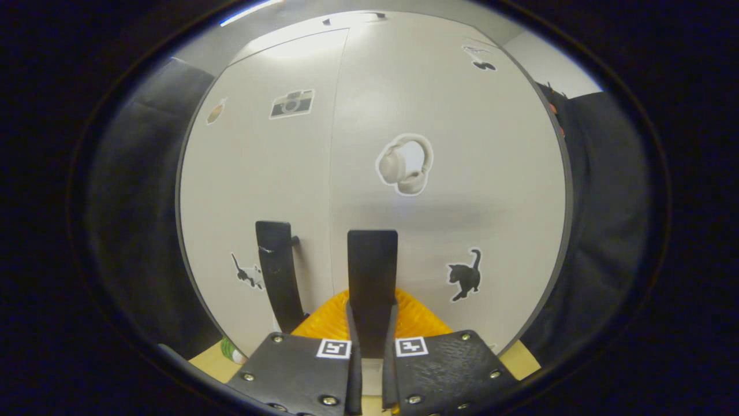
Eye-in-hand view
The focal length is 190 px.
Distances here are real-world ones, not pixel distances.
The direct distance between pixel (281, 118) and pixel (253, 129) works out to 3.7 cm.
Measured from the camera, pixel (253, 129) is 15.0 cm away.
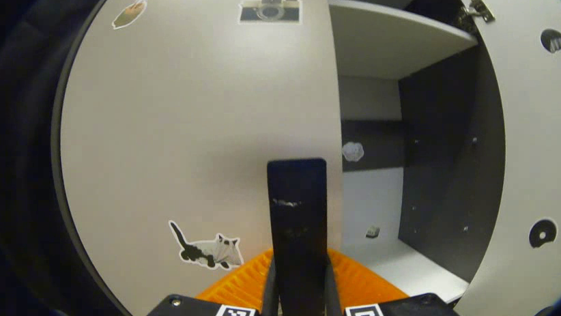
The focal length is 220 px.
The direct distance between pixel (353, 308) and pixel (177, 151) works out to 13.7 cm.
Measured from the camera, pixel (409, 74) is 37.0 cm away.
